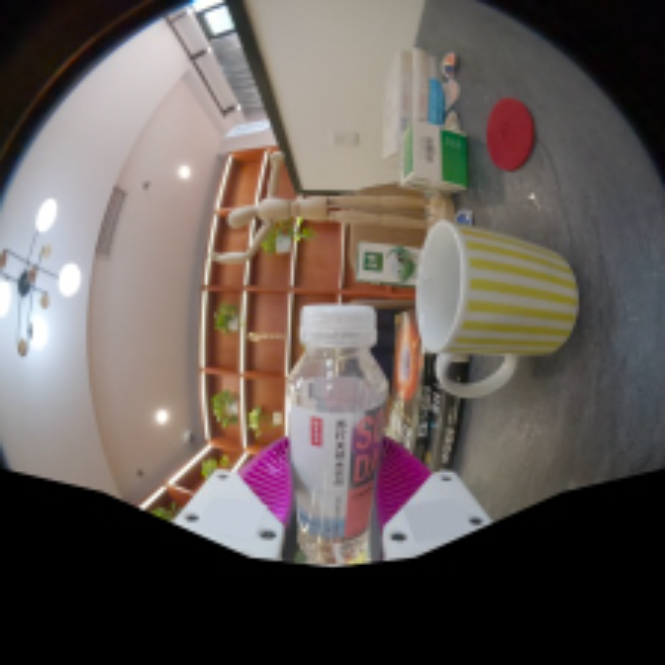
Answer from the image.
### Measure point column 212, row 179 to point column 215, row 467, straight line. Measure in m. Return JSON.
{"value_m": 3.01}

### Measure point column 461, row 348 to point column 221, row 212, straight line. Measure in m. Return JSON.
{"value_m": 2.74}

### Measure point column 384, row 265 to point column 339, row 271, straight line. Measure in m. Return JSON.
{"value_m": 2.15}

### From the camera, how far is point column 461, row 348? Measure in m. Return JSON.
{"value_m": 0.13}

